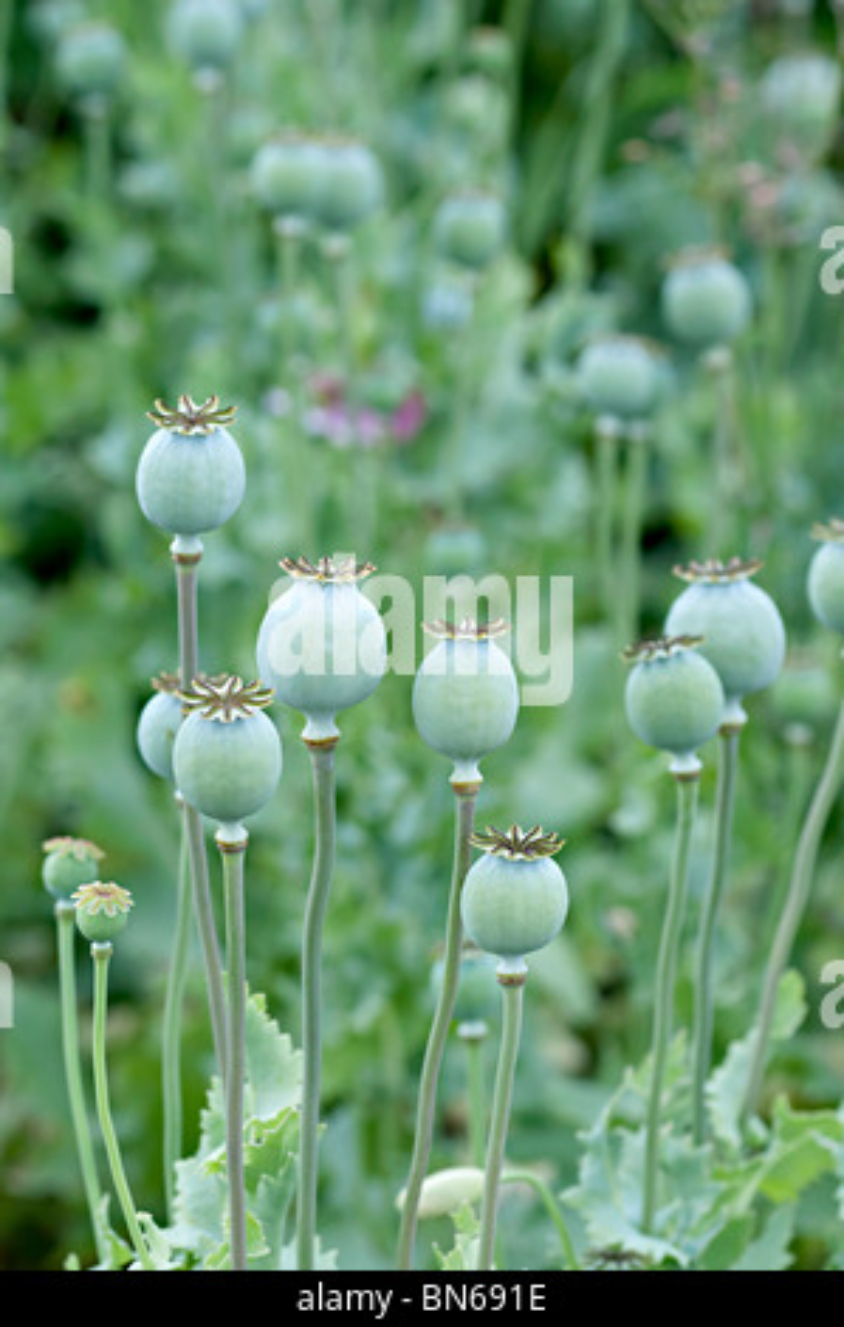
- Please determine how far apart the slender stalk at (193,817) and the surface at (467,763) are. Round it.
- 0.11 metres
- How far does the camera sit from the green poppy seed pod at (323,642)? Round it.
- 0.89 metres
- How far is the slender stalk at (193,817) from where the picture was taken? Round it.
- 0.98 metres
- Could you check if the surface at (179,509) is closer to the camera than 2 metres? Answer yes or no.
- yes
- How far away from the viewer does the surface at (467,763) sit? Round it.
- 0.93 metres
